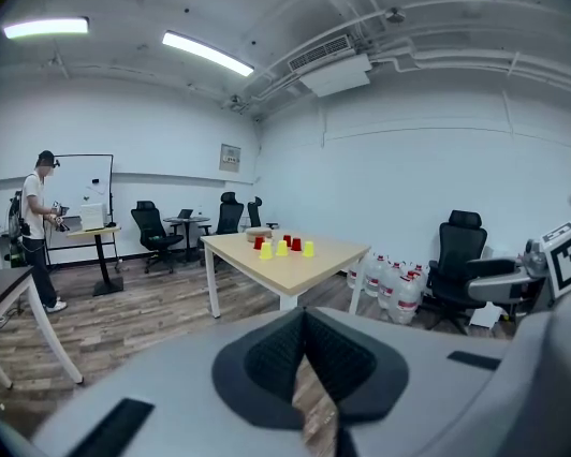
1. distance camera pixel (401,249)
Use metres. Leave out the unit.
1.703
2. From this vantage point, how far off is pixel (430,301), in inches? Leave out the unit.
56.8
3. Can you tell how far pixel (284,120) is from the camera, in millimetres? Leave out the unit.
2953
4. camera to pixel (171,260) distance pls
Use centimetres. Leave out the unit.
252.3
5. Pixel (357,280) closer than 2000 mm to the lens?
yes
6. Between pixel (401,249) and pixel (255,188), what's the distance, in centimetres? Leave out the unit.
318.3
